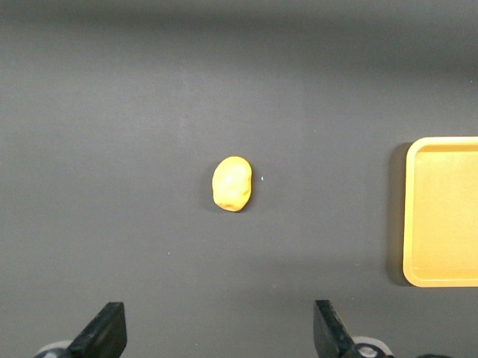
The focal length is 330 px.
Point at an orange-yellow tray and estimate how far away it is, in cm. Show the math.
Position in the image: (455, 196)
Edges: (455, 137), (455, 285)
Apparent size = 285 − 137 = 148 px
Actual size ≈ 26.0 cm
Depth = focal length × actual size ÷ apparent size = 330 × 26.0 ÷ 148 = 58.0 cm
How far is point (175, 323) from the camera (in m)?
0.61
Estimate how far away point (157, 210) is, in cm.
59.5
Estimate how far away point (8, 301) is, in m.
0.61
